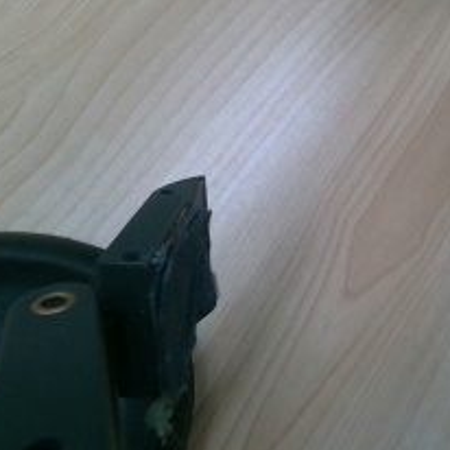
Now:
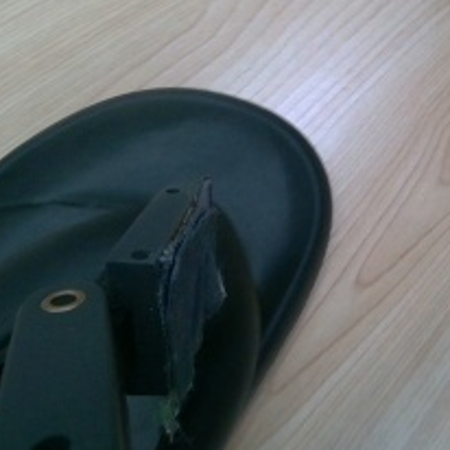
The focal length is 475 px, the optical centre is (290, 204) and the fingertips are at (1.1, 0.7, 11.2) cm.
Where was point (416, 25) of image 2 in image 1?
[319, 64]
